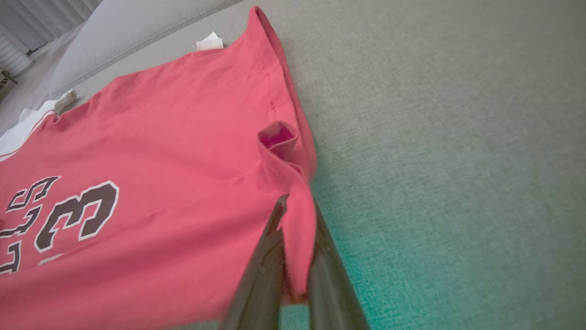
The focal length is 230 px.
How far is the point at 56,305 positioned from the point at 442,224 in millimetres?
224

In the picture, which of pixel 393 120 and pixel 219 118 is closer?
pixel 393 120

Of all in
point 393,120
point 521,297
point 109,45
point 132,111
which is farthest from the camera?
point 109,45

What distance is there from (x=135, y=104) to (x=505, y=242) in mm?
291

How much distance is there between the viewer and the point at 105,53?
1.600ft

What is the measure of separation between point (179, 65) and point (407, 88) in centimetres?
20.9

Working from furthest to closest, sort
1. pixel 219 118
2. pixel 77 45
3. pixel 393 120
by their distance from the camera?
pixel 77 45 → pixel 219 118 → pixel 393 120

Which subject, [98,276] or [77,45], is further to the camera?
[77,45]

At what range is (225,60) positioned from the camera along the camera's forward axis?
8.16 inches

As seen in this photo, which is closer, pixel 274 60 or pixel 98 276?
pixel 98 276

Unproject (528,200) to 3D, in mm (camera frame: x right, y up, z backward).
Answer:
(117, -8, -108)

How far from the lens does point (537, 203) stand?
10.6 centimetres

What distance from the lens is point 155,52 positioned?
0.289 meters

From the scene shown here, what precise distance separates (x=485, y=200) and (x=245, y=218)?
0.408ft

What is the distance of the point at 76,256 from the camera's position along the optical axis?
13.2cm

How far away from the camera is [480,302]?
98 millimetres

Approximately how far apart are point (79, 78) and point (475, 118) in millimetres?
724

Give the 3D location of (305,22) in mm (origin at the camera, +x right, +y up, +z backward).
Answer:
(12, 159, -221)

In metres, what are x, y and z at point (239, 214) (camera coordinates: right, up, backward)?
(-0.028, -0.016, -0.120)

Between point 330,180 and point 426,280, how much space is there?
0.070m

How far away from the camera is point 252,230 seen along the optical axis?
11.9 centimetres

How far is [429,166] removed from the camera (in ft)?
0.411

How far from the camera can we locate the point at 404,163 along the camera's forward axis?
12.9cm
